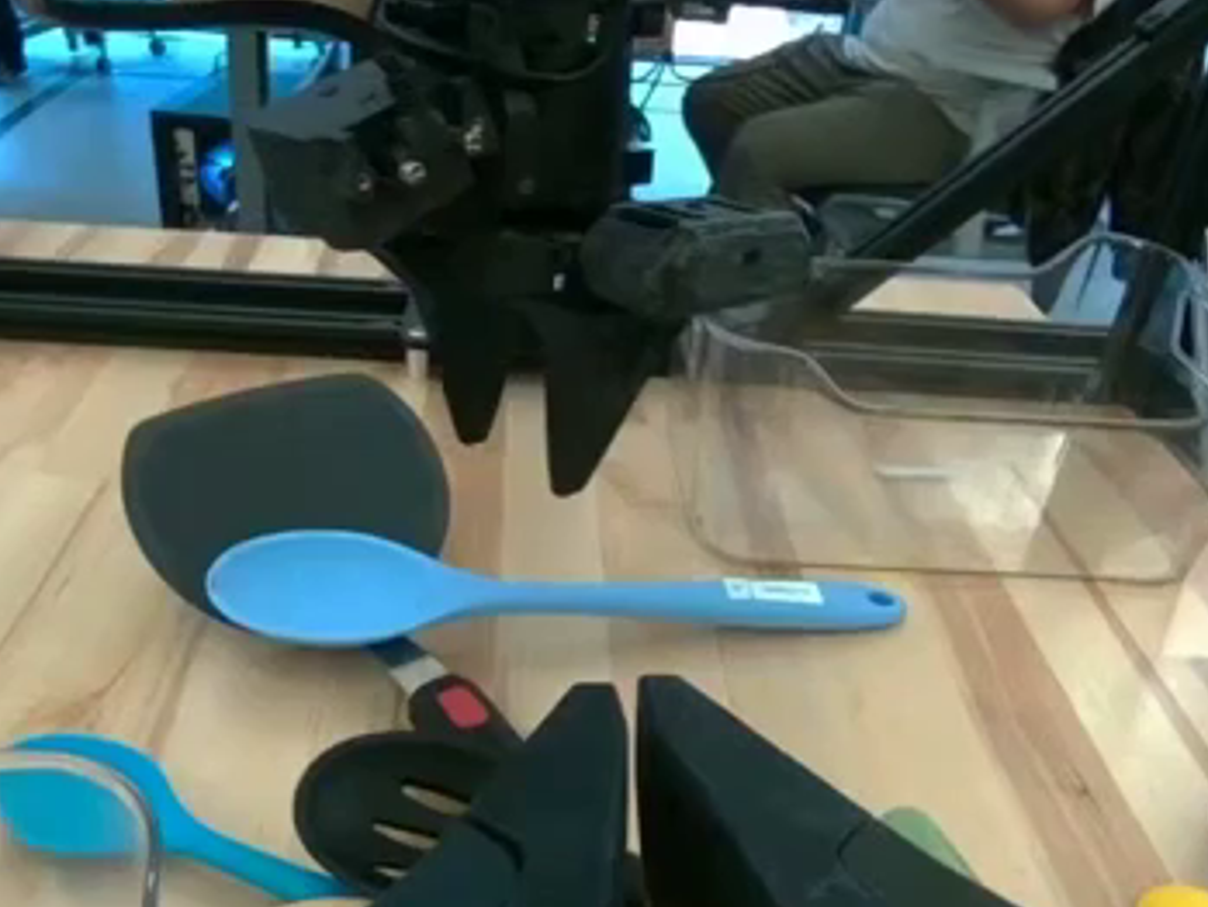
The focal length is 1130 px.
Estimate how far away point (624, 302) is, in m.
0.291
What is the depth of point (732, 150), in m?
2.064
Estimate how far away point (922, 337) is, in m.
0.624
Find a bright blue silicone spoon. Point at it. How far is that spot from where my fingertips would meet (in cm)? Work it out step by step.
Where the fingertips would meet: pixel (637, 733), depth: about 11.0 cm
Bright blue silicone spoon: pixel (330, 590), depth: about 41.5 cm
Forward = object depth - fingertip depth = 41.5 - 11.0 = 30.5 cm
Right of the fingertips: about -8.5 cm
Down from the fingertips: about 0.1 cm
Total distance = sqrt(forward^2 + right^2 + down^2) = sqrt(30.5^2 + (-8.5)^2 + 0.1^2) = 31.7 cm
